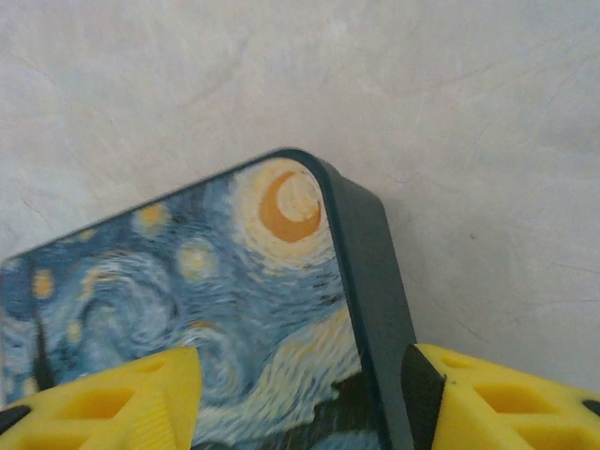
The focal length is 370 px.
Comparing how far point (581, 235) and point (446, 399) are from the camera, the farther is point (581, 235).
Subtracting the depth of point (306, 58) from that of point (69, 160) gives 8.3 cm.
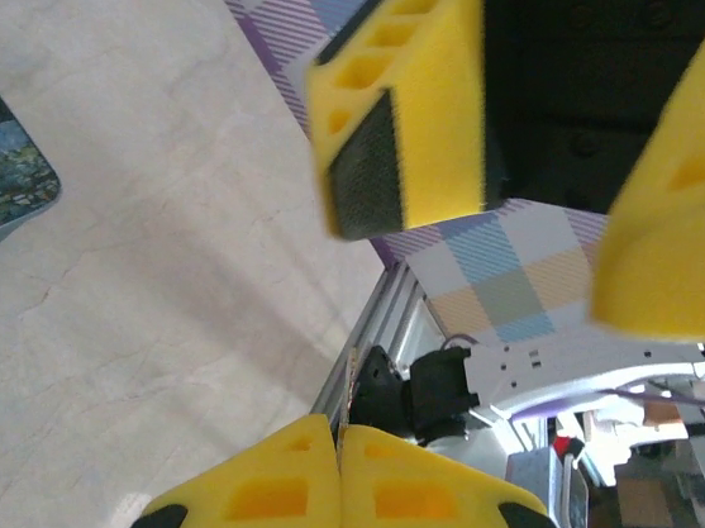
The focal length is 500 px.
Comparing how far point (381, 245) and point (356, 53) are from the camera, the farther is point (381, 245).
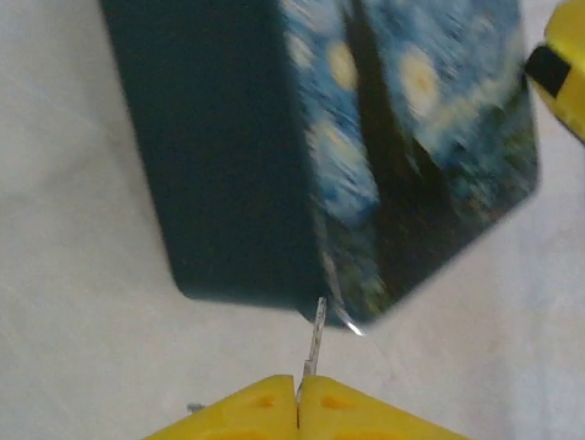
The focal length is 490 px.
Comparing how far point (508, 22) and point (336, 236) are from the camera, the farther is point (508, 22).
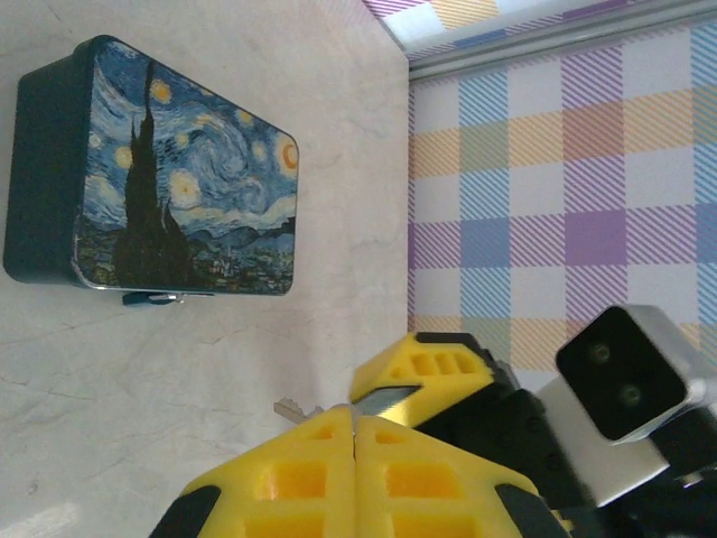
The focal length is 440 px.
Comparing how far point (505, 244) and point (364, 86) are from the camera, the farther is point (505, 244).
